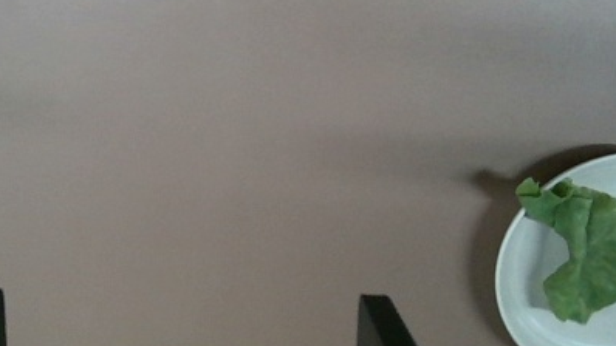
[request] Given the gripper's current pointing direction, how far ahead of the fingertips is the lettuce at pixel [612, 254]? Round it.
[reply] 29 cm
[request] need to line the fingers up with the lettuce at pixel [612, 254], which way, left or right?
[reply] Right
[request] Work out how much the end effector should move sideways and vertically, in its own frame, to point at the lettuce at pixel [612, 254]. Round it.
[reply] 31 cm right; 8 cm down
